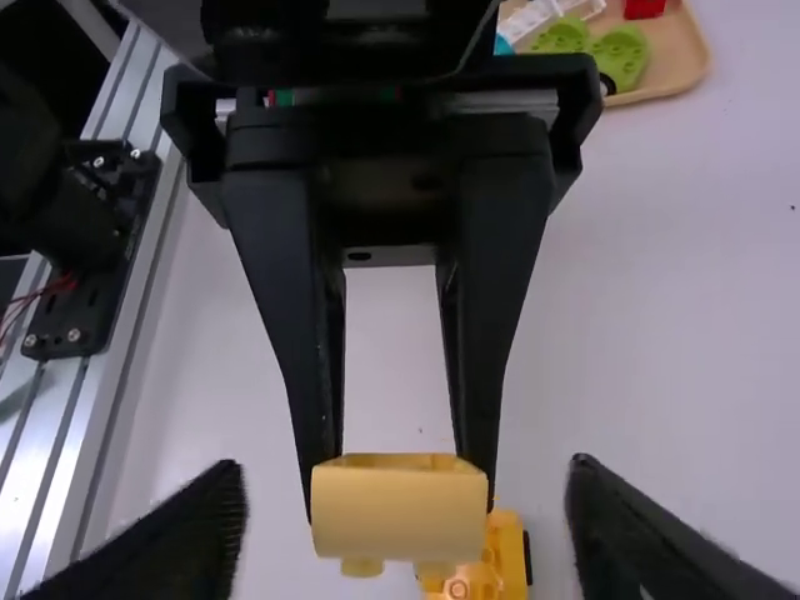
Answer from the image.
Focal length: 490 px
Question: Report the depth value at the yellow block at (400, 518).
Answer: About 8.8 cm.

